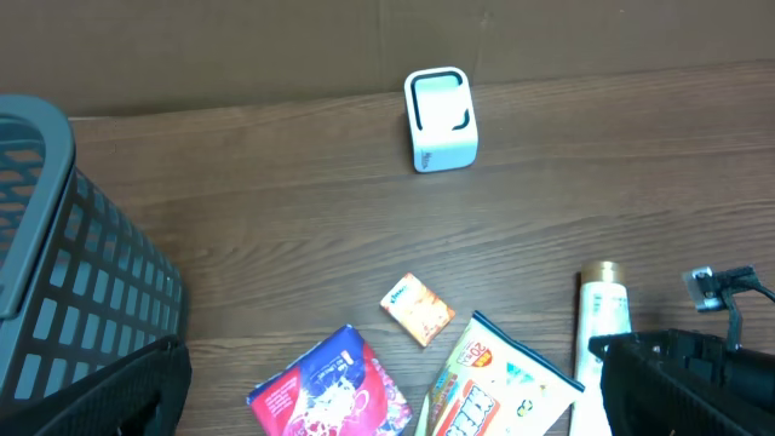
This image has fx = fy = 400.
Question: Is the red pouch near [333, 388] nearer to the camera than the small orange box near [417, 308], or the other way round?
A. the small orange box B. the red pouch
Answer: B

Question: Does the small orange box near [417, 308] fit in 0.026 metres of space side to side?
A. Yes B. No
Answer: B

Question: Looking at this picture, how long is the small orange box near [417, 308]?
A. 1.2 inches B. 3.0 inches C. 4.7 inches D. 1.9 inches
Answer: B

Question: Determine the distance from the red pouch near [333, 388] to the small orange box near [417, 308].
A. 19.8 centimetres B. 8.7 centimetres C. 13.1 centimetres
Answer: C

